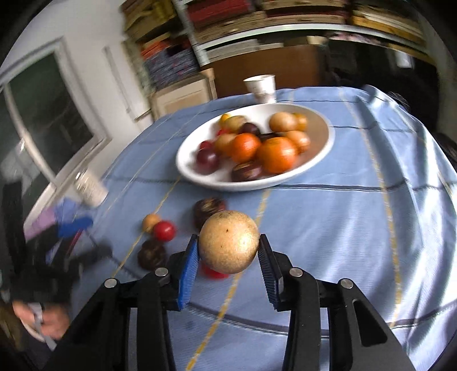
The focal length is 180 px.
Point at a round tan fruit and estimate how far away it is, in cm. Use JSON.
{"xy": [228, 241], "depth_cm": 10.5}
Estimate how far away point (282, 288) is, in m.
0.072
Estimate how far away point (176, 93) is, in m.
1.266
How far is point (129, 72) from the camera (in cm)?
111.9
